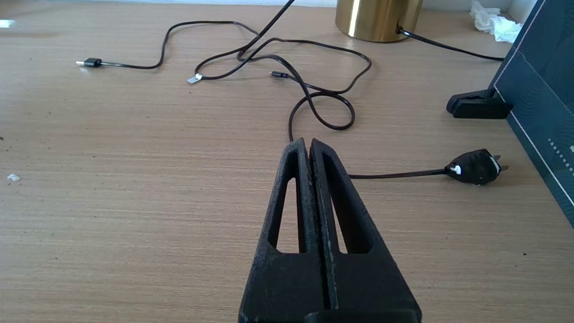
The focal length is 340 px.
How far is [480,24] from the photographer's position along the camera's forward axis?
50.7 centimetres

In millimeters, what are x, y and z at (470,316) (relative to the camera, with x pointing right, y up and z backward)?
(129, -109, -237)

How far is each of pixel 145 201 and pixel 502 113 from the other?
391 mm

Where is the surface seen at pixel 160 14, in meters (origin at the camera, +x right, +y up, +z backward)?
(-0.204, 0.235, -0.528)

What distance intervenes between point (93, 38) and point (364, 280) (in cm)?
54.1

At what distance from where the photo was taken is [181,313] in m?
0.23

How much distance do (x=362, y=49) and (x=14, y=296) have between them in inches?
18.19

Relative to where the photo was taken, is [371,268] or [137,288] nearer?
[371,268]

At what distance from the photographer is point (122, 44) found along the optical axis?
467 mm

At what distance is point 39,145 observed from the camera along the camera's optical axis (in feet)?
1.09

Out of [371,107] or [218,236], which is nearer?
[218,236]

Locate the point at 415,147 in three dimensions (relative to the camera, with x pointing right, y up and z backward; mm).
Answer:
(132, 15, -349)

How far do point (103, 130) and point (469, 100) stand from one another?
1.310 feet

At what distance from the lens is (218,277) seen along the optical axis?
246 millimetres

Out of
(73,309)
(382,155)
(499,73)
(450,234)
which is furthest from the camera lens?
(499,73)

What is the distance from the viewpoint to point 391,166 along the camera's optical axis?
1.082 feet

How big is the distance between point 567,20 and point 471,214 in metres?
0.20

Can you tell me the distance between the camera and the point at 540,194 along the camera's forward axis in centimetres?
31.5

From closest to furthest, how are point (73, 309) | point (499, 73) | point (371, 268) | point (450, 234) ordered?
point (371, 268) → point (73, 309) → point (450, 234) → point (499, 73)

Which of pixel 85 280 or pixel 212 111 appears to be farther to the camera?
pixel 212 111

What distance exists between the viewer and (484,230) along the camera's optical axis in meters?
0.28

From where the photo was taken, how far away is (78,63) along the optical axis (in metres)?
0.43

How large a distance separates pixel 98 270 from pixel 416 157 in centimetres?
30.0
